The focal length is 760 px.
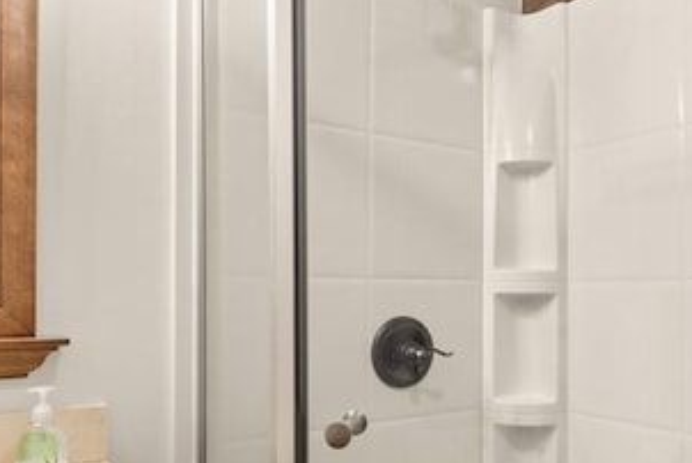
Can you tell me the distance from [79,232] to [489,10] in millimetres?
831

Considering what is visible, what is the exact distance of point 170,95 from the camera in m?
1.54

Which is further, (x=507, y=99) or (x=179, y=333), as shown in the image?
(x=179, y=333)

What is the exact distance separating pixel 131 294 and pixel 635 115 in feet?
3.12

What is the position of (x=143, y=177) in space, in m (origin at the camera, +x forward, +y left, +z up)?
(1.51, 0.37, 0.10)

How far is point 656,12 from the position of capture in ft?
3.33

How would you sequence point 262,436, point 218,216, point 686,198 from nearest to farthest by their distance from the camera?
point 686,198 < point 262,436 < point 218,216

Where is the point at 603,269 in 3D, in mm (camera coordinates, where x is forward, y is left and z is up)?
(1048, -370, -53)

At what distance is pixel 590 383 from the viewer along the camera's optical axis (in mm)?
1059

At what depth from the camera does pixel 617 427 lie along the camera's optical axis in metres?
1.06

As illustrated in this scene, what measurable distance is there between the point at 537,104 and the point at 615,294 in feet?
0.96

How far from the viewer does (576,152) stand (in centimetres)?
107

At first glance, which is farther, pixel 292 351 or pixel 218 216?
pixel 218 216

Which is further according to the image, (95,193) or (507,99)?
(95,193)

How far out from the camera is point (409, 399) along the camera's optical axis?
108 centimetres

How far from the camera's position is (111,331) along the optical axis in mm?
1456

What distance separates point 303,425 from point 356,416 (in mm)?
74

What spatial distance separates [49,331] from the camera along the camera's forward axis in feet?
4.62

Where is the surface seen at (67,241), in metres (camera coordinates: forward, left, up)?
(1.44, 0.48, -0.02)

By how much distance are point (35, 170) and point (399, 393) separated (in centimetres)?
76

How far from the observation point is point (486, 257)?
3.50 ft

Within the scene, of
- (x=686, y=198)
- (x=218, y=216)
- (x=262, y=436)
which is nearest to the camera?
(x=686, y=198)

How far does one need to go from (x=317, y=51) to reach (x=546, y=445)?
0.66 meters
